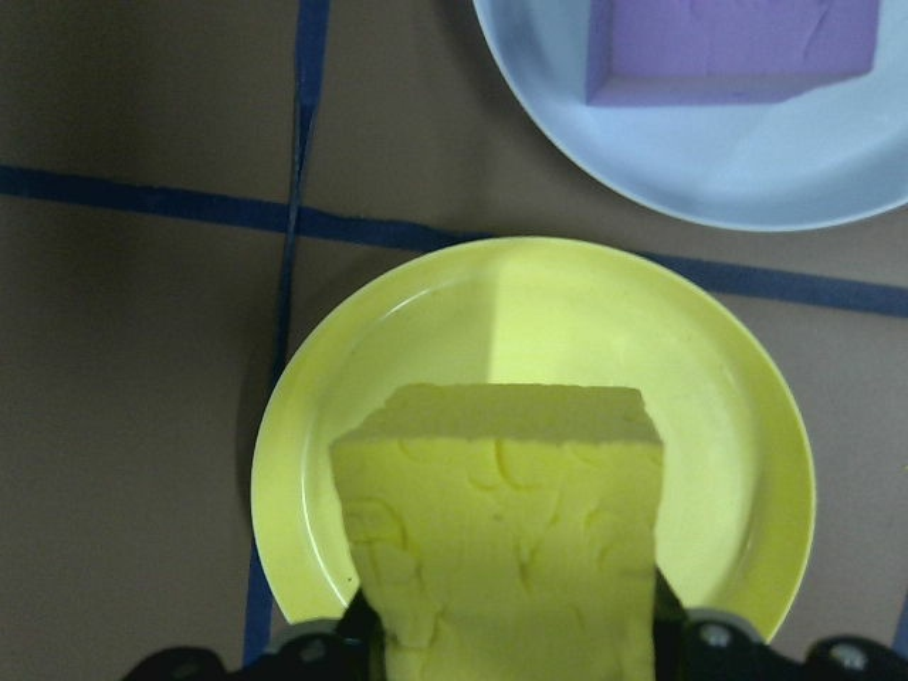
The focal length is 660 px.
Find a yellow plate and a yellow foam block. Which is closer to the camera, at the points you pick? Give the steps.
Yellow plate: pixel (525, 308), depth ≈ 23.2 cm
Yellow foam block: pixel (500, 504), depth ≈ 11.3 cm
Compare the depths: 11.3 < 23.2
Answer: yellow foam block
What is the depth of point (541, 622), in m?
0.12
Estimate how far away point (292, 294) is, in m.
0.24
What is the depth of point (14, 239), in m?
0.24
